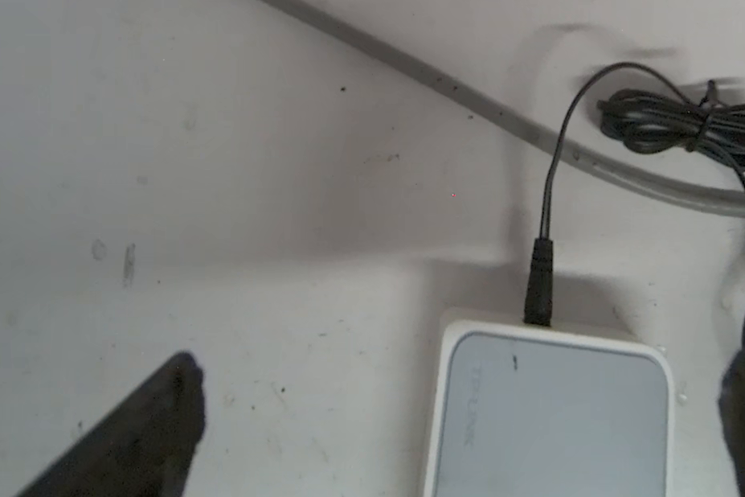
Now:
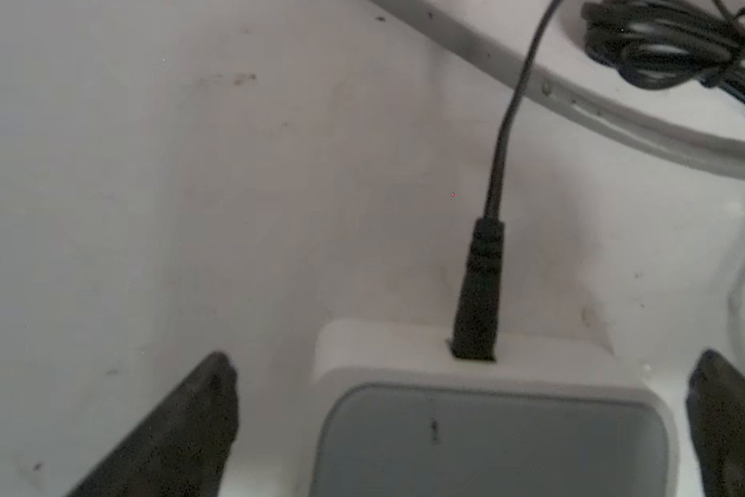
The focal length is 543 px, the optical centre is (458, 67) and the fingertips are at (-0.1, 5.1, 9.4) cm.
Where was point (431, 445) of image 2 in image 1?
[514, 370]
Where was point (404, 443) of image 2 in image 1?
[498, 369]
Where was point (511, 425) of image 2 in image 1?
[562, 362]
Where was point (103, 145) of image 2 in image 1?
[314, 199]
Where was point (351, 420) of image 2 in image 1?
[465, 353]
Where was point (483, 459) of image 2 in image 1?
[546, 383]
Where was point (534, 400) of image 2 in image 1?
[576, 348]
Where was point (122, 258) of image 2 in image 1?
[325, 267]
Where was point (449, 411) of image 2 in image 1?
[524, 351]
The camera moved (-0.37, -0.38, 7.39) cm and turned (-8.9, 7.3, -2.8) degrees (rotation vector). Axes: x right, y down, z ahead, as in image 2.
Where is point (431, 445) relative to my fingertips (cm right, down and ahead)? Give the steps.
Match in image 1: (514, 370)
Lens distortion: small
Without the rotation = (514, 370) rotated by (8.9, -7.3, 2.8) degrees = (431, 267)
Shift in y = 267 − 445 = -178 px
Pixels from centre = 267 − 67 = 200 px
Depth = (focal length × move down − pixels from centre × move ahead) ÷ shift = (543 × (-0.38) − 200 × 7.39) ÷ (-178) = (-206.34 − 1478) ÷ (-178) = -1684.34 ÷ (-178) = 9.5 cm
Right of the camera ≈ -0.5 cm
Down from the camera ≈ 6.2 cm
Offset = (right, down, depth) − fingertips = (-0.5, 6.2, 9.5) − (-0.1, 5.1, 9.4) = (-0.4, 1.1, 0.1) cm
Would the fingertips close on that exact spot? maybe
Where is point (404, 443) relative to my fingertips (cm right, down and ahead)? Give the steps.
Match in image 1: (498, 369)
Lens distortion: small
Without the rotation = (498, 369) rotated by (8.9, -7.3, 2.8) degrees = (416, 266)
Shift in y = 266 − 443 = -177 px
Pixels from centre = 266 − 67 = 199 px
Depth = (focal length × move down − pixels from centre × move ahead) ÷ shift = (543 × (-0.38) − 199 × 7.39) ÷ (-177) = (-206.34 − 1470.61) ÷ (-177) = -1676.95 ÷ (-177) = 9.5 cm
Right of the camera ≈ -1.0 cm
Down from the camera ≈ 6.2 cm
Offset = (right, down, depth) − fingertips = (-1.0, 6.2, 9.5) − (-0.1, 5.1, 9.4) = (-0.9, 1.1, 0.1) cm
Would the fingertips close on that exact spot? maybe
